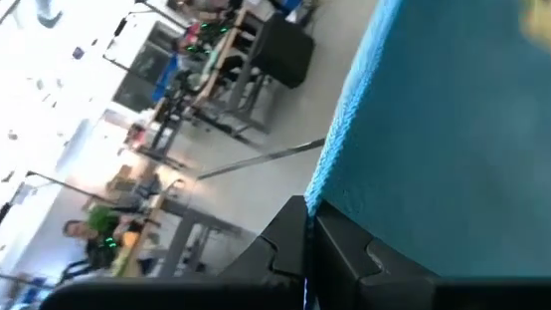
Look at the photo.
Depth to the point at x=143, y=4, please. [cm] Around 428.8 centimetres.
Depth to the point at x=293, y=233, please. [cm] Around 7.6 centimetres.
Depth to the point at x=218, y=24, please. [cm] Around 392.8 centimetres.
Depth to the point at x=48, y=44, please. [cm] Around 378.2 centimetres.
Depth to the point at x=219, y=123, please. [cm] Around 400.3 centimetres.
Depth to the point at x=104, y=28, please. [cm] Around 408.4 centimetres.
